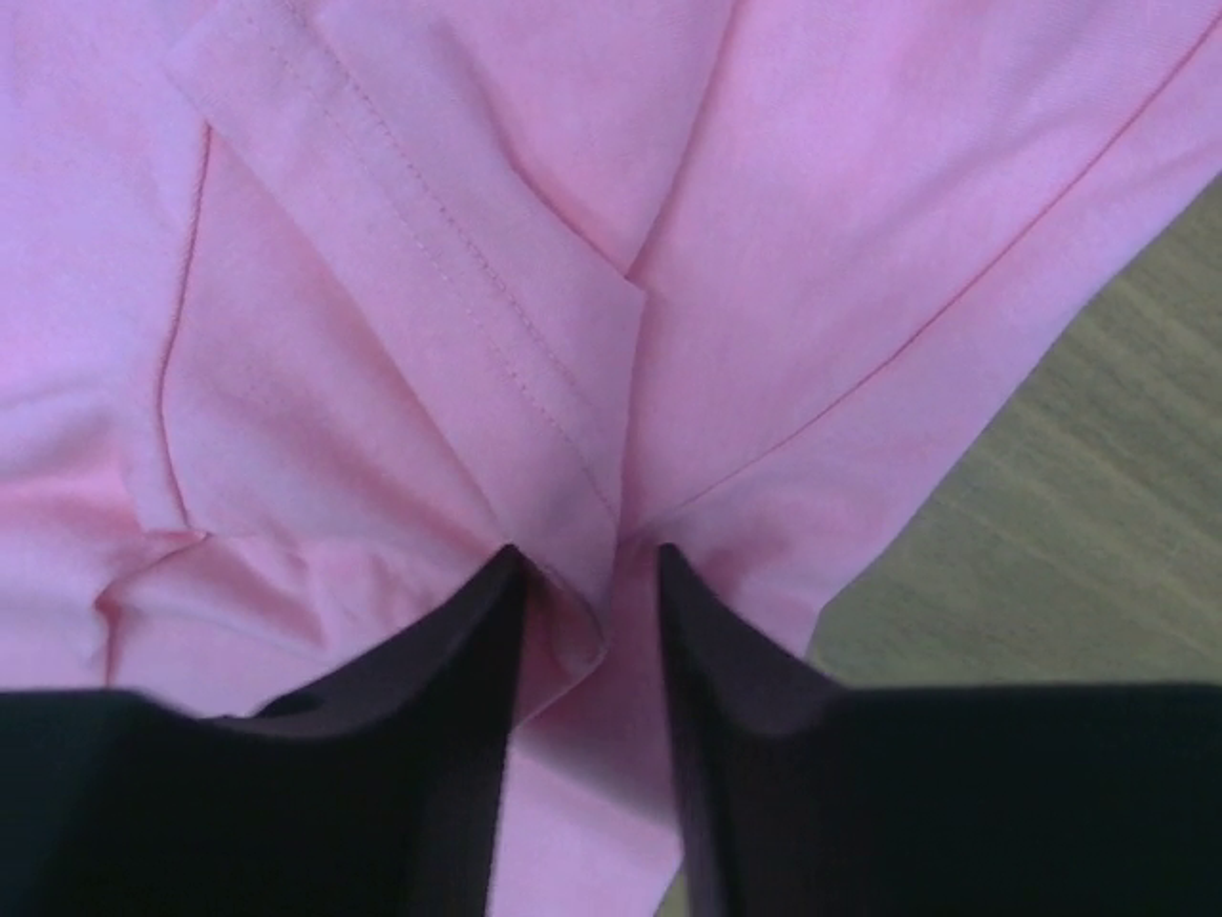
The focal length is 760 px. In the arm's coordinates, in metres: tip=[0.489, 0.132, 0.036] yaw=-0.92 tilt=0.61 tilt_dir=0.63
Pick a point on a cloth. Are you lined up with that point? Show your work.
Cloth: at (388, 291)
Going straight down, the gripper lands at: (588, 561)
Error right in the picture ≈ -0.034 m
Error up in the picture ≈ 0.053 m
Picture right, in the arm's axes = (cos(yaw), sin(yaw)) = (cos(-0.92), sin(-0.92)) = (0.606, -0.796)
Picture up, in the arm's axes = (-sin(yaw), cos(yaw)) = (0.796, 0.606)
Move = error right × picture right + error up × picture up = -0.034 × (0.606, -0.796) + 0.053 × (0.796, 0.606) = (0.022, 0.059) m
New position = tip + move = (0.489, 0.132) + (0.022, 0.059) = (0.511, 0.191) m
Length of the move = √(0.022² + 0.059²) = 0.063 m
Lined up (within 0.02 m)? 0.063 ≥ 0.02, so no
